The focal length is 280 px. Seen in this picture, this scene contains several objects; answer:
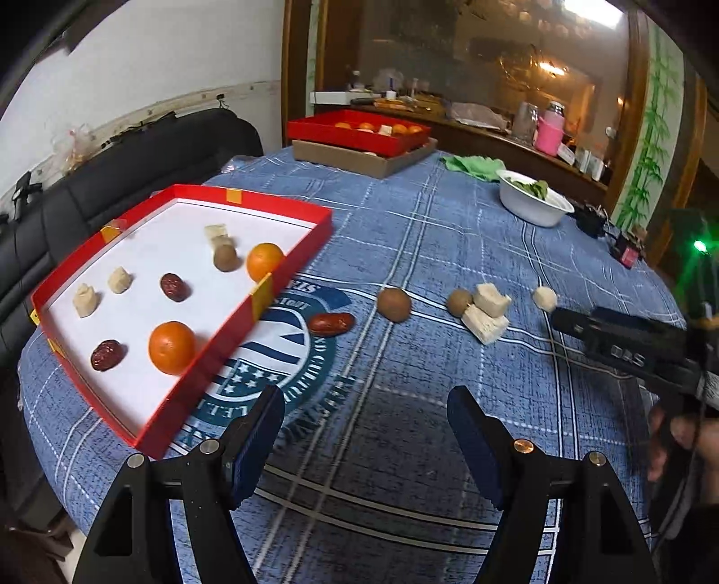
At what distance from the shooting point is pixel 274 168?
0.423 metres

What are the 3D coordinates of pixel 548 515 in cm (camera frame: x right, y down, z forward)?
(11.1, 11.6, 10.3)

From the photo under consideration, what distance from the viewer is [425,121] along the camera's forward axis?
2.357 ft

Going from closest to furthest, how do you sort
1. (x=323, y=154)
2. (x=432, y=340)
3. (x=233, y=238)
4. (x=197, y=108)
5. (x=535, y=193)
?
(x=432, y=340)
(x=233, y=238)
(x=535, y=193)
(x=323, y=154)
(x=197, y=108)

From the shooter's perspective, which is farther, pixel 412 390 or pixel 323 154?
pixel 323 154

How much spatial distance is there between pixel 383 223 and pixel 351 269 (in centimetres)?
9.6

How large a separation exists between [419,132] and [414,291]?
0.453 meters

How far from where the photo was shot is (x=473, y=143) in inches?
27.08

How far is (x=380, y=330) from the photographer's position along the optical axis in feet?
0.642

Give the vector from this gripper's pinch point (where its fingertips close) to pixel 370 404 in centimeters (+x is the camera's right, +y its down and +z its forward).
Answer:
(0.5, 1.5, 2.6)

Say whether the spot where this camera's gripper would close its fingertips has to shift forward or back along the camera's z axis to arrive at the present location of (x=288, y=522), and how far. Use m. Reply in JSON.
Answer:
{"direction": "back", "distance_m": 0.026}

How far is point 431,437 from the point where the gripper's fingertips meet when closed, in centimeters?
5.3

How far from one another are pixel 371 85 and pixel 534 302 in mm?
1262

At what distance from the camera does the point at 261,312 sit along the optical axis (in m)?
0.193

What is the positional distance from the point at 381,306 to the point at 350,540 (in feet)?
0.488

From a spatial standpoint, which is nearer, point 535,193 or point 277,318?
point 277,318

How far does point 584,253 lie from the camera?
32.7 cm

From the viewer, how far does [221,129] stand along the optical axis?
0.905 metres

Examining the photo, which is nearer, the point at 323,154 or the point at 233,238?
the point at 233,238

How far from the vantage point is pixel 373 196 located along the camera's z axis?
348 mm

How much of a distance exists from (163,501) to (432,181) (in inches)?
20.15

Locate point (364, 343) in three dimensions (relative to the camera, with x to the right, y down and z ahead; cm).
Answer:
(0.2, 1.7, 18.6)

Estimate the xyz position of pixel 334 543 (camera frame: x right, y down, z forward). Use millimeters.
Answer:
(-13, 107, 99)

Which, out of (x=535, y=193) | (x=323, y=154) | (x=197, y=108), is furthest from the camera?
(x=197, y=108)

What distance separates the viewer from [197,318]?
7.12 inches

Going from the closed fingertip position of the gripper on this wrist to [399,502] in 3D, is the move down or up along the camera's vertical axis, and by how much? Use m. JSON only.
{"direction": "down", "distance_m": 0.058}

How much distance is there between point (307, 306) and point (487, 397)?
0.141m
